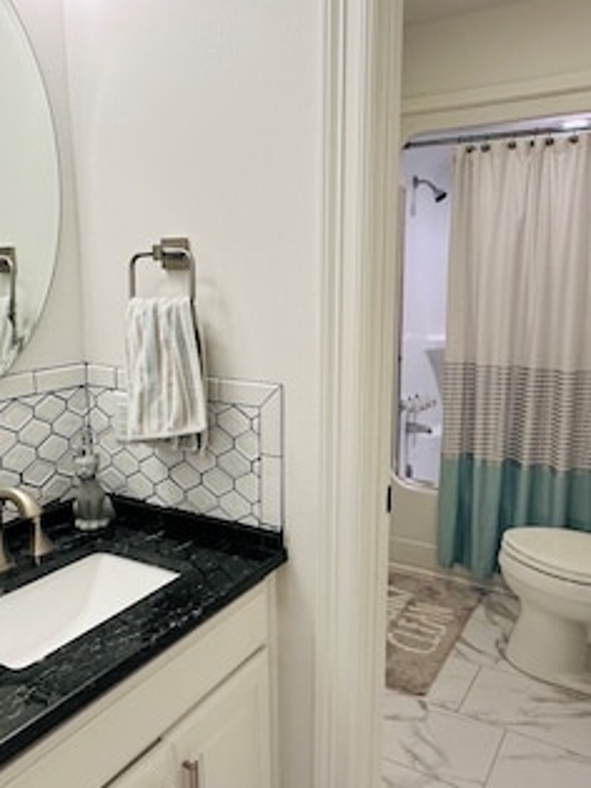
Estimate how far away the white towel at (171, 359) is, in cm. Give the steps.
Opposite edges: (166, 295), (166, 441)
Physical size ~ 30.4 cm
Size in pixels = 441 - 295 = 146 px
Focal length ~ 620 px
Depth = focal length * physical size / size in pixels = 620 * 30.4 / 146 = 129.1 cm
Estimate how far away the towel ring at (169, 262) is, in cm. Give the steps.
Opposite edges: (189, 239), (189, 298)
Physical size ~ 12.7 cm
Size in pixels = 298 - 239 = 59 px
Depth = focal length * physical size / size in pixels = 620 * 12.7 / 59 = 133.5 cm
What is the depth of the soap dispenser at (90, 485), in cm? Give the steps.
Opposite edges: (84, 449), (96, 531)
Physical size ~ 19.5 cm
Size in pixels = sqrt((96 - 84)**2 + (531 - 449)**2) = 83 px
Depth = focal length * physical size / size in pixels = 620 * 19.5 / 83 = 145.7 cm
